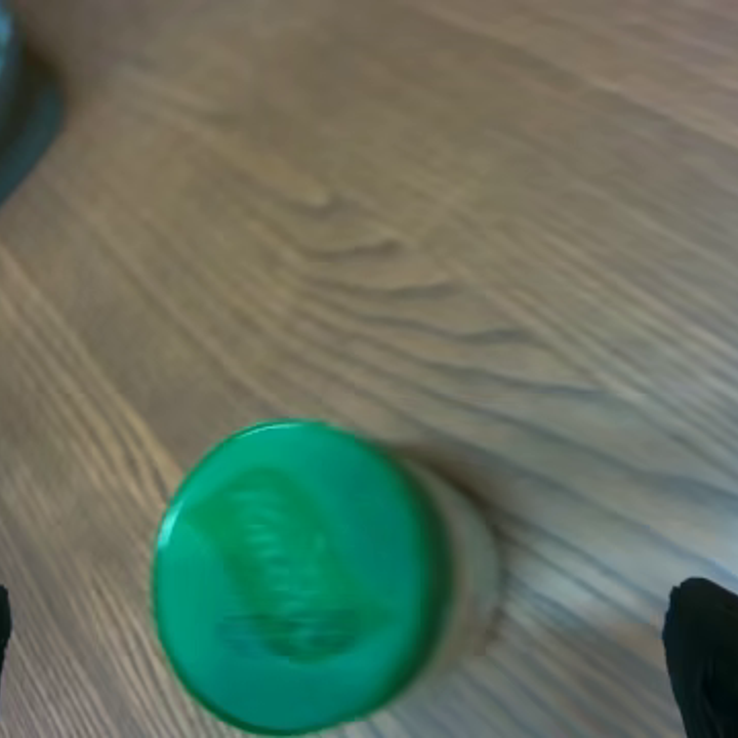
1. distance gripper fingertips→the jar near 324,587?
A) 8cm
B) 4cm
C) 1cm
D) 2cm
B
